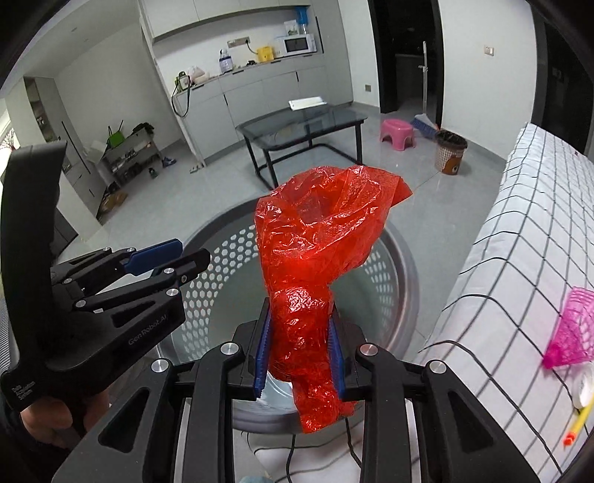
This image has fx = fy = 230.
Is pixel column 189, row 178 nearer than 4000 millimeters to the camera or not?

Yep

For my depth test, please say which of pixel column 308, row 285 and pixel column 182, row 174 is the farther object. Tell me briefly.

The more distant is pixel column 182, row 174.

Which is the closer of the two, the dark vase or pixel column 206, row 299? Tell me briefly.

I can't find the dark vase in this picture.

